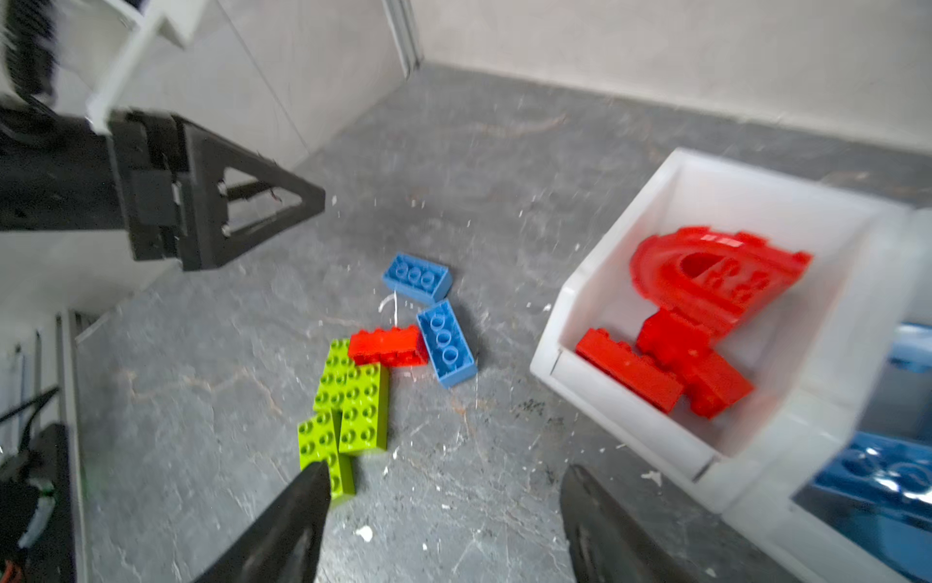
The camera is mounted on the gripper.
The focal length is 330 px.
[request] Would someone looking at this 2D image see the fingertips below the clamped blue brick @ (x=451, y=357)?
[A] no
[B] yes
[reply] B
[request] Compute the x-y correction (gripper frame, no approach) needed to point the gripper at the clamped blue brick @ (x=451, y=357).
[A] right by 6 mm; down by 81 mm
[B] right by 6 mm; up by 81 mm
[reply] A
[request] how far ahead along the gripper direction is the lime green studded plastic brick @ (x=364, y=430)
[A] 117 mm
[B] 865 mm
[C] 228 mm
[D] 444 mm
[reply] A
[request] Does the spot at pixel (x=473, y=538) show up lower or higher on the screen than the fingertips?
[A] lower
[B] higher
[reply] A
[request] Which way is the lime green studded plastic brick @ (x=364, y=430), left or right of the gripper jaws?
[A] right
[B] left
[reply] B
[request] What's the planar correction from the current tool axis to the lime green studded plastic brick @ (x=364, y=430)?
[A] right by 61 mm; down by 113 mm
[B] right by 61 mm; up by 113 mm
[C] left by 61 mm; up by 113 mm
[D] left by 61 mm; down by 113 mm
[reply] D
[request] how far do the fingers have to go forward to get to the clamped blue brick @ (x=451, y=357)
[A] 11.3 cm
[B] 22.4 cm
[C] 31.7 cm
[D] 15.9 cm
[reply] D
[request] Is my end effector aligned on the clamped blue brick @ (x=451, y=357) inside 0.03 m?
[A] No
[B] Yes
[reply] A
